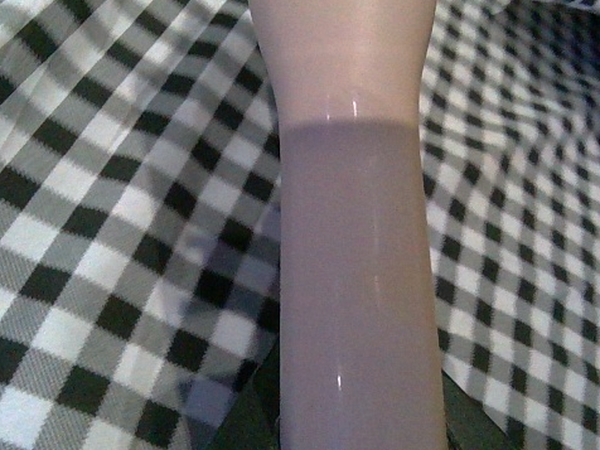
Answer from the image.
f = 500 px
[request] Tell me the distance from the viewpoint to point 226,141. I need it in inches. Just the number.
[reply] 6.8
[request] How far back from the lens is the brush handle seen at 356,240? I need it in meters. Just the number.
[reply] 0.075
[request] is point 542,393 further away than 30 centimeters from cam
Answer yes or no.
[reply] no
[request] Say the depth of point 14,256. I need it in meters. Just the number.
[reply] 0.126
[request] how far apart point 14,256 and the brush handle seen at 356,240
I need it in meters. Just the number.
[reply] 0.096
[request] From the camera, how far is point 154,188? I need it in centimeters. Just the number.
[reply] 15.3
